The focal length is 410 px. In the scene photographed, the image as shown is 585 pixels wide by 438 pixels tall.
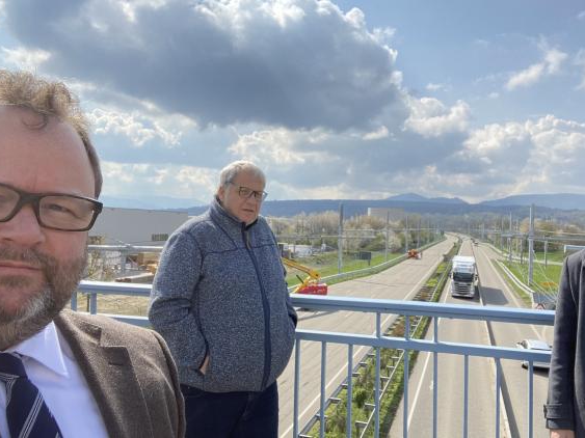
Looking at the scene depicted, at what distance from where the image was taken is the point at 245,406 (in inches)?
75.1

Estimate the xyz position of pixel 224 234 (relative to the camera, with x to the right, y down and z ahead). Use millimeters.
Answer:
(-325, 74, 2018)

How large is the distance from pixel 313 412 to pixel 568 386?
7272 mm

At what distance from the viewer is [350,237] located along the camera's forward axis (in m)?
38.2

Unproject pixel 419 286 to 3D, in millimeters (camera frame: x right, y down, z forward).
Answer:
(9811, 5264, 31298)

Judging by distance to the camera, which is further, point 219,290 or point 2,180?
point 219,290

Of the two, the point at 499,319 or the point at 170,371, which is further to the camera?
the point at 499,319

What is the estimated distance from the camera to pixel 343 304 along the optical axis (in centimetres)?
216

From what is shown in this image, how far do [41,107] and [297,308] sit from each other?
70.2 inches

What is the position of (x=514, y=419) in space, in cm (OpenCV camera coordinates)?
(537, 486, 968)

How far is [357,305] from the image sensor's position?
2.14 meters

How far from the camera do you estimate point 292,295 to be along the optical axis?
2256 millimetres

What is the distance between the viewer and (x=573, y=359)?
1720mm

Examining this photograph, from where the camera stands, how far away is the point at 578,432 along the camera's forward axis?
5.34 ft

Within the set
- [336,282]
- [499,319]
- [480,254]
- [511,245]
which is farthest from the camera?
[480,254]

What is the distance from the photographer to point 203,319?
6.19 ft

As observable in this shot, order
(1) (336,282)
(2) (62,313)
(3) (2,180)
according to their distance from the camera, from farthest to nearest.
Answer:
1. (1) (336,282)
2. (2) (62,313)
3. (3) (2,180)

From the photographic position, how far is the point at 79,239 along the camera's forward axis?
0.90 metres

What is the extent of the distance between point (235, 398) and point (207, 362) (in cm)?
23

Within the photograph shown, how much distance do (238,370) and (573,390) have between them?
4.73 feet

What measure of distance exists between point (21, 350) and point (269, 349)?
1200 millimetres

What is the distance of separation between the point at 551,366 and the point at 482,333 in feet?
56.7

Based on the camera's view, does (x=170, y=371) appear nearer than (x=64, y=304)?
No
